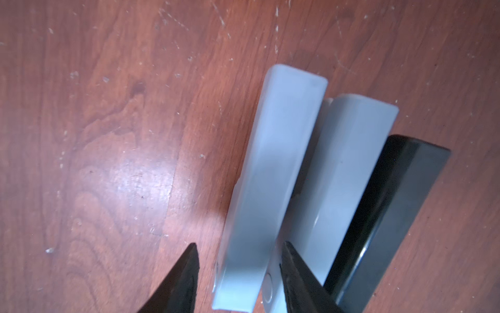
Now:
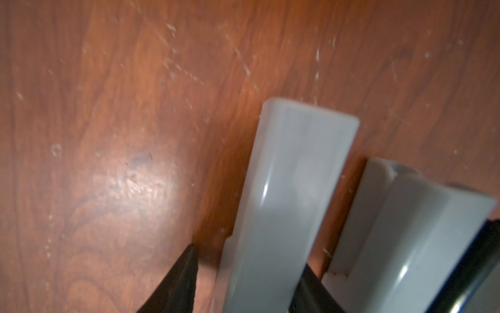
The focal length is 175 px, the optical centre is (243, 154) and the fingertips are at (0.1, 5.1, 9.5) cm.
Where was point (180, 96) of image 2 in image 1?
[170, 38]
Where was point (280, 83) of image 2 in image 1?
[248, 33]
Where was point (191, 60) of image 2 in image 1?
[179, 10]
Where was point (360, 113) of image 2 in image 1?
[314, 62]
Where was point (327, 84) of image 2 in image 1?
[285, 35]
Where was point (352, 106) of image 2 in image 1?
[306, 55]
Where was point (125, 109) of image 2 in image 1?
[128, 45]
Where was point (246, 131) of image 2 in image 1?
[221, 70]
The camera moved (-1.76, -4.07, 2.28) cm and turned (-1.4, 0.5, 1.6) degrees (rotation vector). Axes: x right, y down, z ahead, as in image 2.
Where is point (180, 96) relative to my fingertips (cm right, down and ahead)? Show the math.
Same point in image 1: (170, 38)
Lens distortion: small, but non-square pixels can throw off triangulation
Estimated depth ≈ 7.9 cm
Right of the camera ≈ -2.8 cm
Down from the camera ≈ -2.4 cm
From the fingertips = (right, down, depth) - fingertips = (-2.8, -2.4, 7.9) - (0.1, 5.1, 9.5) = (-2.9, -7.5, -1.6) cm
Would closing now pinch that exact spot? no
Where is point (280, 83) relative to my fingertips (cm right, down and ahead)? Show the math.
Same point in image 1: (248, 33)
Lens distortion: small, but non-square pixels can throw off triangulation
Estimated depth ≈ 8.3 cm
Right of the camera ≈ 1.8 cm
Down from the camera ≈ -3.1 cm
From the fingertips = (right, down, depth) - fingertips = (1.8, -3.1, 8.3) - (0.1, 5.1, 9.5) = (1.7, -8.2, -1.2) cm
Would closing now pinch that exact spot? no
